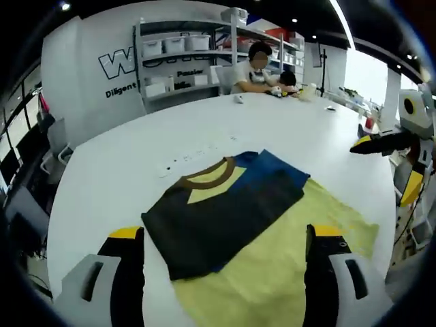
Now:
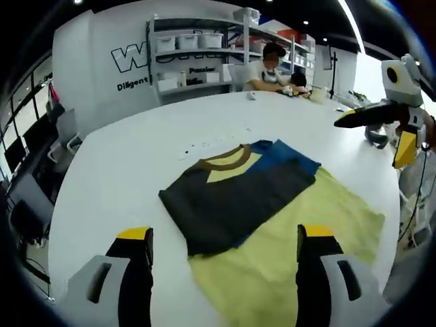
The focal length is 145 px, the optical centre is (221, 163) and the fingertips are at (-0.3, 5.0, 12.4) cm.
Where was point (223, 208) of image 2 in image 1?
[204, 232]
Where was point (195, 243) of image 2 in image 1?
[176, 268]
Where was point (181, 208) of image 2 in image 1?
[163, 231]
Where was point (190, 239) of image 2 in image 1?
[172, 265]
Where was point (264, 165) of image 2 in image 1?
[249, 180]
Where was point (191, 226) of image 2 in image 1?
[172, 251]
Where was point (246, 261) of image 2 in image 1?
[227, 285]
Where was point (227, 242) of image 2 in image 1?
[207, 267]
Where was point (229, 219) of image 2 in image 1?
[210, 242]
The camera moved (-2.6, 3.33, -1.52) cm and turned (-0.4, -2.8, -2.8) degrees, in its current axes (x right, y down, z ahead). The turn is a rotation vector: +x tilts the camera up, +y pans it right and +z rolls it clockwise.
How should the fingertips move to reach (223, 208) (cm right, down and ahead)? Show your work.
In image 1: (204, 232)
Lens distortion: too large to triangulate
Depth by eye ≈ 23.1 cm
Right of the camera ≈ 0.3 cm
Down from the camera ≈ 7.5 cm
From the fingertips = (right, down, depth) - fingertips = (0.3, 7.5, 23.1) - (-0.3, 5.0, 12.4) = (0.6, 2.5, 10.7) cm
Between the fingers? no
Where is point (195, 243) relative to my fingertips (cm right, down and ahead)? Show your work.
In image 1: (176, 268)
Lens distortion: too large to triangulate
Depth by eye ≈ 17.4 cm
Right of the camera ≈ -3.6 cm
Down from the camera ≈ 10.9 cm
From the fingertips = (right, down, depth) - fingertips = (-3.6, 10.9, 17.4) - (-0.3, 5.0, 12.4) = (-3.3, 5.9, 5.0) cm
Between the fingers? no
